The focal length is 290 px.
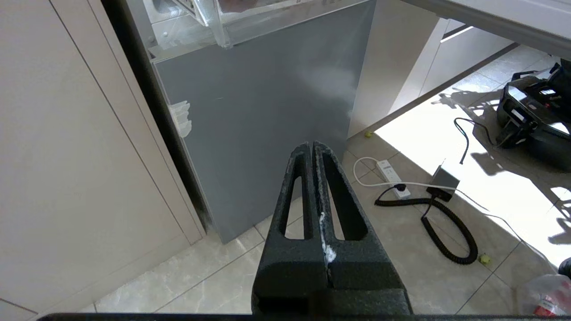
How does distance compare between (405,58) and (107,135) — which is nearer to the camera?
(107,135)

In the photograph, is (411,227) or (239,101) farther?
(411,227)

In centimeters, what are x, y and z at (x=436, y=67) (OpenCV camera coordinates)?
(78.0, -48.4, 147.5)

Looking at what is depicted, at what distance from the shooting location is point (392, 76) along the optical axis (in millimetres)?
1269

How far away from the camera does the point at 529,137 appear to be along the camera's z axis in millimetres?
1325

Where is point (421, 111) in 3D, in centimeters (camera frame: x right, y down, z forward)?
(76.5, -28.5, 161.0)

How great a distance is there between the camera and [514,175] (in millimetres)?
1290

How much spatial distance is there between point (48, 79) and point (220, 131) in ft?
1.130

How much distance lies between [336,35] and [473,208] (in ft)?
3.026

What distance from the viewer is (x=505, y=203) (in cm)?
119.6

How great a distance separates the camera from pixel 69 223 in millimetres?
722

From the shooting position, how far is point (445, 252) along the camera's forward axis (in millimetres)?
1058

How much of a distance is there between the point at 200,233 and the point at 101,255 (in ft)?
1.099

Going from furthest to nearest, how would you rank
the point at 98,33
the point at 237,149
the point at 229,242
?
the point at 229,242 > the point at 237,149 > the point at 98,33

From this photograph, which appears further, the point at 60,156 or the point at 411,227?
the point at 411,227

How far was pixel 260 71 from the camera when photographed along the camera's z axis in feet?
2.273

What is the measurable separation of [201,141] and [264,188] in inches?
14.27

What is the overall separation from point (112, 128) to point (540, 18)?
85.8cm

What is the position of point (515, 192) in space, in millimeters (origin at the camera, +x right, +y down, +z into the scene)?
(995, 131, 1232)

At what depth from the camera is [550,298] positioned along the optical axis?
0.875 meters

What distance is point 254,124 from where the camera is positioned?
79.0 cm

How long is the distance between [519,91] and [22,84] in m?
1.782

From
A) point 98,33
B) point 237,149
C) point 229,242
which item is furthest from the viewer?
point 229,242
